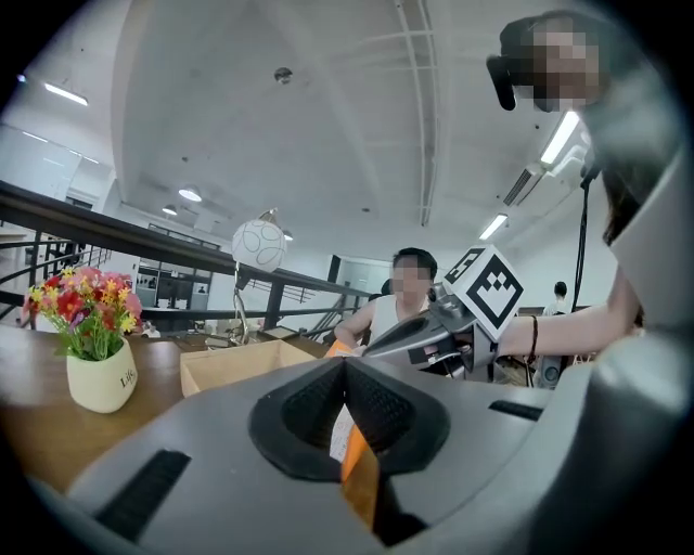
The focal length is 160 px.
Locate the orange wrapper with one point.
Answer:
(359, 477)

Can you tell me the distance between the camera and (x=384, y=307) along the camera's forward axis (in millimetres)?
815

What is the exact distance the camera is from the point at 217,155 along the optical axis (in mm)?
2521

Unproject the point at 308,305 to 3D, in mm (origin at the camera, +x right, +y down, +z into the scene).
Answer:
(-1167, 897, 5130)

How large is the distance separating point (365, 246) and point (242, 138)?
4.394 m

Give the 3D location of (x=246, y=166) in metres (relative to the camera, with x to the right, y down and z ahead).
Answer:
(-2.266, -2.565, 3.022)

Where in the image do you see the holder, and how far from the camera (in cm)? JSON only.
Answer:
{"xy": [234, 364], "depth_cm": 25.9}

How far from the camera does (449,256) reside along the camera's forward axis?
417.3 centimetres

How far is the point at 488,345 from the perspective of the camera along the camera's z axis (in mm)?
117

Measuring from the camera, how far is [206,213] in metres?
4.242

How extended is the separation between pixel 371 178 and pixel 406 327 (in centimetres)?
361.4

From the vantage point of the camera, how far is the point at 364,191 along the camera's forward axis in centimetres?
354.3

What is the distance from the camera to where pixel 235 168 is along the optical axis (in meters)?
3.053

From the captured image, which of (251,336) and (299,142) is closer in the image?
(251,336)

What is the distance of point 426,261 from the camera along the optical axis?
665 millimetres

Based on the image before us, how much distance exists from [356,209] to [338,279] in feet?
8.324

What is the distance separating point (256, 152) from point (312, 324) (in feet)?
13.301

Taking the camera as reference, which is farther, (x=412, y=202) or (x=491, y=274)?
(x=412, y=202)

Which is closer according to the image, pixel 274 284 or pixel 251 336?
pixel 251 336
